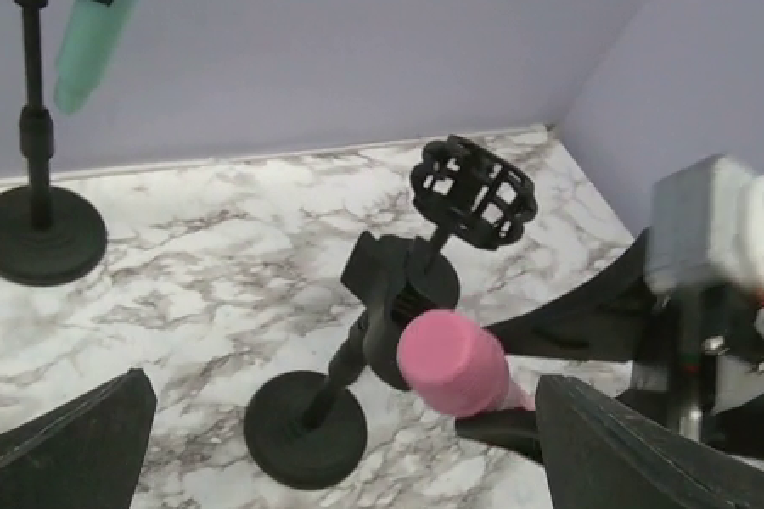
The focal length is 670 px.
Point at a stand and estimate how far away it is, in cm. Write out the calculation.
Pixel: (306, 428)
Opposite edges: (269, 476), (497, 157)
Apparent size = √((497 - 269)² + (476 - 157)²) = 392 px
Real size ≈ 32.4 cm
Distance = focal length · real size / apparent size = 670 · 32.4 / 392 = 55.4 cm
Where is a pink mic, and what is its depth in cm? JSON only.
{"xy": [452, 362], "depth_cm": 28.7}
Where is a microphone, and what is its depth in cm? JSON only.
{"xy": [90, 31], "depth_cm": 42.0}
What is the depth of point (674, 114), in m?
0.88
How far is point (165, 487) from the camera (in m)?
0.52
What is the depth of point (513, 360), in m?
0.72
